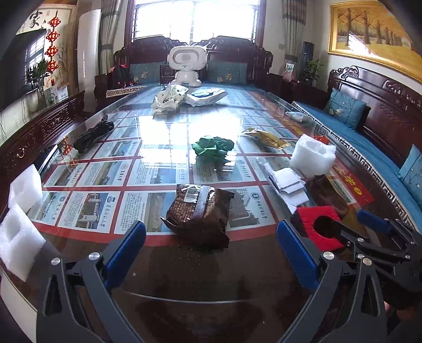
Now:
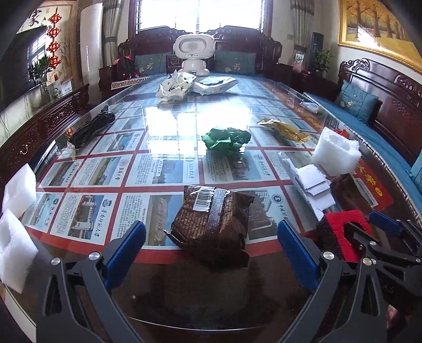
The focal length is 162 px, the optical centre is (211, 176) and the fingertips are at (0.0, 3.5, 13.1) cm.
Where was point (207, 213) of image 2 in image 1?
[195, 203]
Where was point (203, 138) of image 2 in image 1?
[193, 146]
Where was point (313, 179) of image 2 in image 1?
[288, 180]
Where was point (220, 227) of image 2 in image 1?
[205, 213]
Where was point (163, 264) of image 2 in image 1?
[159, 246]
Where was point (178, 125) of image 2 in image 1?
[170, 135]
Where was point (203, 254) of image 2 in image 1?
[192, 236]
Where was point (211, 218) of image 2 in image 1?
[197, 206]
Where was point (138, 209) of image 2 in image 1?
[138, 203]
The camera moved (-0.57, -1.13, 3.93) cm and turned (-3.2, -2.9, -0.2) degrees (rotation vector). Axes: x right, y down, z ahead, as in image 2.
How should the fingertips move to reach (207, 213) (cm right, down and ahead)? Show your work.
In image 1: (195, 203)
Lens distortion: small
Corrected for the turn = (195, 203) rotated by (3.2, 2.9, 0.2) degrees = (203, 194)
Parallax in y = 194 - 213 = -19 px
Pixels from centre = 194 - 176 = 18 px
Depth = (focal length * move down - pixels from centre * move ahead) / parallax = (162 * (-1.13) - 18 * 3.93) / (-19) = (-183.06 - 70.74) / (-19) = -253.8 / (-19) = 13.4 cm
Right of the camera = (x - centre x) * depth / focal length = (207 - 211) * 13.4 / 162 = -0.3 cm
Down from the camera = (y - centre y) * depth / focal length = (213 - 176) * 13.4 / 162 = 3.1 cm
Offset = (right, down, depth) - fingertips = (-0.3, 3.1, 13.4) - (0.0, 3.5, 13.1) = (-0.3, -0.4, 0.3) cm
Between the fingers? yes
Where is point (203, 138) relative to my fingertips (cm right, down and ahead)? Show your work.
In image 1: (193, 146)
Lens distortion: small
Corrected for the turn = (193, 146) rotated by (3.2, 2.9, 0.2) degrees = (201, 137)
Parallax in x = 201 - 203 = -2 px, too small to triangulate
Estimated depth: about 22.8 cm
Right of the camera = (x - centre x) * depth / focal length = (203 - 211) * 22.8 / 162 = -1.1 cm
Down from the camera = (y - centre y) * depth / focal length = (138 - 176) * 22.8 / 162 = -5.3 cm
Offset = (right, down, depth) - fingertips = (-1.1, -5.3, 22.8) - (0.0, 3.5, 13.1) = (-1.1, -8.8, 9.7) cm
Between the fingers? no
